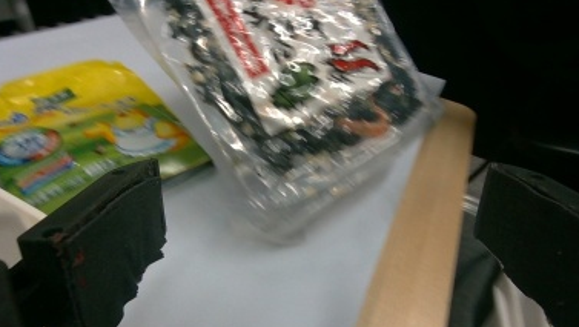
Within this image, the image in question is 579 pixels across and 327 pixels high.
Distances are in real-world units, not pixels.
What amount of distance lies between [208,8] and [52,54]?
0.30 metres

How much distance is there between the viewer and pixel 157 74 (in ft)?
1.26

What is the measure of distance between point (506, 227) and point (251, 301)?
14.2 cm

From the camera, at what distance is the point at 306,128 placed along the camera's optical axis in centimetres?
20.6

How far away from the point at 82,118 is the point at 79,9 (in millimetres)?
2154

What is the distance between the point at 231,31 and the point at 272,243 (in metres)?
0.14

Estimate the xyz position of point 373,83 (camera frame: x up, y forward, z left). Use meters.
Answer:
(0.054, 0.224, -0.057)

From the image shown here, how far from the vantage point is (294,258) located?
0.695ft

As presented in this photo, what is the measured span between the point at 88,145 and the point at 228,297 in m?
0.15

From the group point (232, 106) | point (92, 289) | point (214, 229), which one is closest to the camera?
point (92, 289)

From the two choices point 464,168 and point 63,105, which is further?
point 464,168

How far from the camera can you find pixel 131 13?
196 millimetres

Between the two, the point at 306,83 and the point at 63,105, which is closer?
the point at 306,83

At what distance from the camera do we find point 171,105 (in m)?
0.34

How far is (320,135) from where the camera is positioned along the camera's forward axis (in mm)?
209

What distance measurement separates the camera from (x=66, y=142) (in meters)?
0.24

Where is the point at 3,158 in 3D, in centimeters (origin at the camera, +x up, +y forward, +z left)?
(0.3, 21.9, 18.9)

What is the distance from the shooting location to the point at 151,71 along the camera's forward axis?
15.25 inches

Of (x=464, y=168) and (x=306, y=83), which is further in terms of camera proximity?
(x=464, y=168)

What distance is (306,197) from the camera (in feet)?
0.69

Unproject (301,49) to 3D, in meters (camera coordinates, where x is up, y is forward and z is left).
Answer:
(0.072, 0.212, -0.008)

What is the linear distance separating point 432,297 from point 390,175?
10.4cm

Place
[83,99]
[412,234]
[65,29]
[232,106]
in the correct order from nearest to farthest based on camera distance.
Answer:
[232,106], [412,234], [83,99], [65,29]
